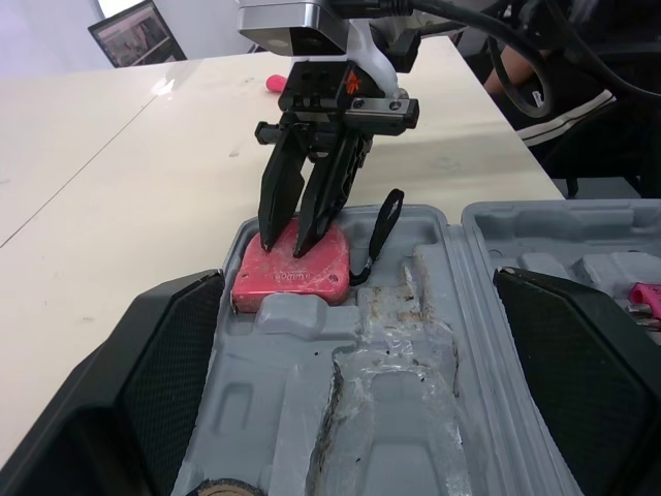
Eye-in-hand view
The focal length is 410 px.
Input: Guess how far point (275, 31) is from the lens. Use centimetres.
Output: ~17.4 centimetres
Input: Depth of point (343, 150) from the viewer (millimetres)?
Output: ~217 millimetres
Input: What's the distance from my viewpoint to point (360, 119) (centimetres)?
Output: ~20.8 centimetres
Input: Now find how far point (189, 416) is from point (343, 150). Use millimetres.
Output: ~167 millimetres
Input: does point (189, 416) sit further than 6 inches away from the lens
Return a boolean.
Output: false
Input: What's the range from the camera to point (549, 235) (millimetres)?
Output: ~227 millimetres
